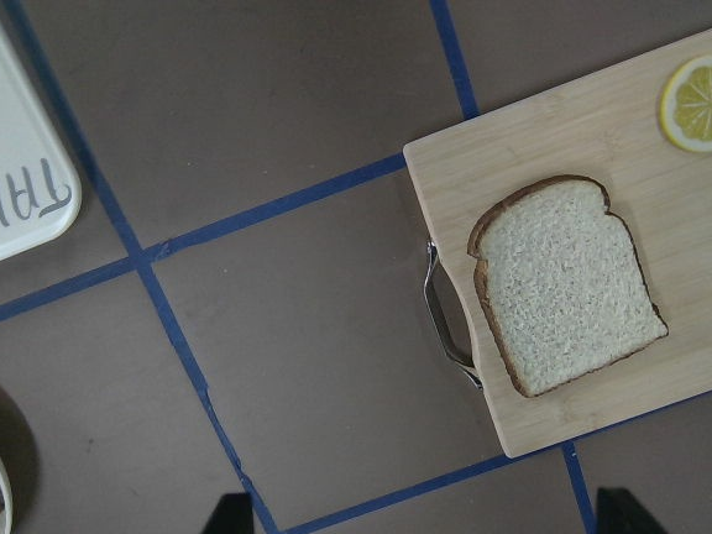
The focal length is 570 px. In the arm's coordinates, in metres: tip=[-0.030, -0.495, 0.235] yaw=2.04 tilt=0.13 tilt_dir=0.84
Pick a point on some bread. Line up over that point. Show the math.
Bread: at (569, 309)
Where the gripper would land: (380, 302)
Error right in the image ≈ 0.123 m
Error up in the image ≈ -0.004 m
Image right, in the arm's axes = (cos(yaw), sin(yaw)) = (cos(2.04), sin(2.04)) = (-0.452, 0.892)
Image up, in the arm's axes = (-sin(yaw), cos(yaw)) = (-0.892, -0.452)
Move = error right × image right + error up × image up = 0.123 × (-0.452, 0.892) + (-0.004) × (-0.892, -0.452) = (-0.052, 0.112) m
Target = tip + move = (-0.030, -0.495) + (-0.052, 0.112) = (-0.082, -0.383) m
Distance to move = √((-0.052)² + 0.112²) = 0.123 m
Lined up to begin with (within 0.02 m)? 0.123 ≥ 0.02, so no
